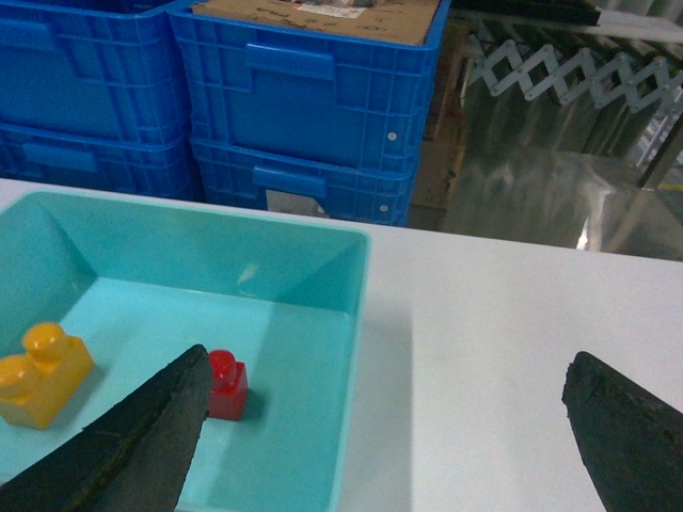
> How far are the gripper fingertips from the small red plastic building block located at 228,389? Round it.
25 cm.
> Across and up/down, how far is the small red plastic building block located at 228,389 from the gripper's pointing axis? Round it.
Left: 10 cm and down: 17 cm.
